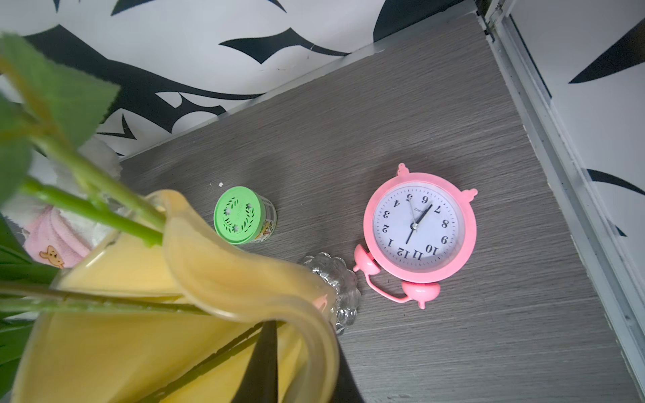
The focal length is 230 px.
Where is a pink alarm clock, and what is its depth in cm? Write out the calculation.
Location: (420, 225)
Endpoints: (393, 300), (438, 176)
Span in pixels = √((438 − 393)² + (300 − 176)²) = 132 px
True span ≈ 13.8 cm
Distance from the camera = focal length × true span / span in pixels = 230 × 13.8 / 132 = 24.0 cm
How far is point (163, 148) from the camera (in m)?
0.41
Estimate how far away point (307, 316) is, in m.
0.08
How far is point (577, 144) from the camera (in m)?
0.27
